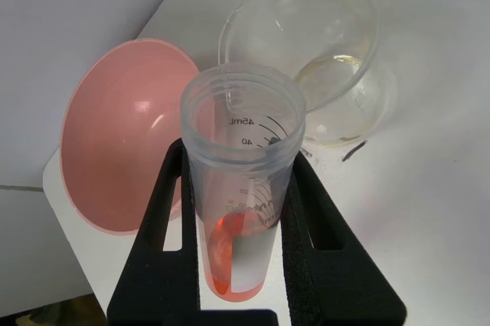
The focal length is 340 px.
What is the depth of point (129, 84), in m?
0.300
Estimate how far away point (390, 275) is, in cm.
22.3
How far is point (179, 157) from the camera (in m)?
0.118
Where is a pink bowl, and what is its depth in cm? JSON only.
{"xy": [120, 132], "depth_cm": 32.1}
